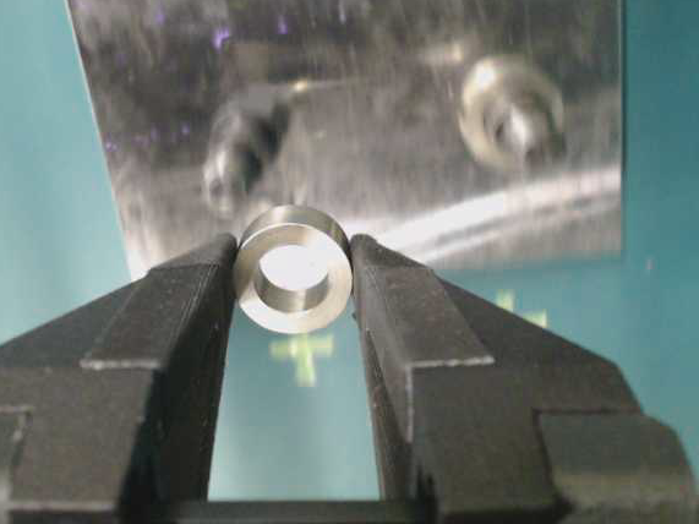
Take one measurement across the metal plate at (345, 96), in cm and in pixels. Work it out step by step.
Real size ≈ 14.9 cm
Edge pixels: (93, 111), (621, 94)
Size in the image = √((621 − 93)² + (111 − 94)²) = 528 px
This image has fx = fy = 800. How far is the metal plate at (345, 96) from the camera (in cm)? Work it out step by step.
Depth = focal length × real size / size in the image = 800 × 14.9 / 528 = 22.6 cm
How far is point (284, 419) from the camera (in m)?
0.293
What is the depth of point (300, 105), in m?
0.225
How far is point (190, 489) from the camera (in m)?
0.122
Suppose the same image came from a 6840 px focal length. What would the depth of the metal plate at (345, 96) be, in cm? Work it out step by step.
Depth = focal length × real size / size in the image = 6840 × 14.9 / 528 = 193.0 cm
